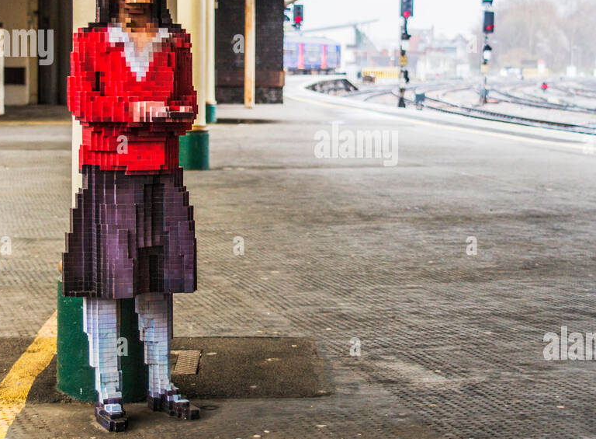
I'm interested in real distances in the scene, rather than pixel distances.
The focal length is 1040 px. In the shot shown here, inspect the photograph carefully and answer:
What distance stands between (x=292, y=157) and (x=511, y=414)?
41.8 ft

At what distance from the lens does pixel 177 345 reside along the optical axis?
19.0 ft

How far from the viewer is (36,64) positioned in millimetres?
33616

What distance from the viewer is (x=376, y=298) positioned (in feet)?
23.2

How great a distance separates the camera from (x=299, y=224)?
33.8 ft

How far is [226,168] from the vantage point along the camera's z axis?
15331mm

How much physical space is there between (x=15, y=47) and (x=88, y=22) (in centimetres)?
2844

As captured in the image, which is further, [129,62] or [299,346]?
[299,346]

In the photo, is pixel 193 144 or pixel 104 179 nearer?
pixel 104 179

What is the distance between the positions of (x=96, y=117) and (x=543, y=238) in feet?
20.0

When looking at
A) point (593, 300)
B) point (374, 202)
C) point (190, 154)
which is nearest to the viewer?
point (593, 300)

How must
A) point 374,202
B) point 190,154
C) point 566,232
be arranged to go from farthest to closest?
point 190,154, point 374,202, point 566,232

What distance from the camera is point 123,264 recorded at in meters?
4.35

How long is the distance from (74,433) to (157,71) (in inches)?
60.7

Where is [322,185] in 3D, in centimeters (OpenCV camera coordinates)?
(32, -45, 1361)

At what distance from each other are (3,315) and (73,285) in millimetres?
2327

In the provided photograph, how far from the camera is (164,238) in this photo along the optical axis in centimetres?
441

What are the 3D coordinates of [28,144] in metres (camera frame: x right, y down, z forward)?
(-4.78, -1.33, 18.64)

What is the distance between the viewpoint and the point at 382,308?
6.77m

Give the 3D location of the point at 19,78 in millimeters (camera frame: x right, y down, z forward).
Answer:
(-8628, -4383, 32461)

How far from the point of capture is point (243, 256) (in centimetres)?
852

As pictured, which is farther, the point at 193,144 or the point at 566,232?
the point at 193,144

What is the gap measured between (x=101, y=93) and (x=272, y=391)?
1660mm
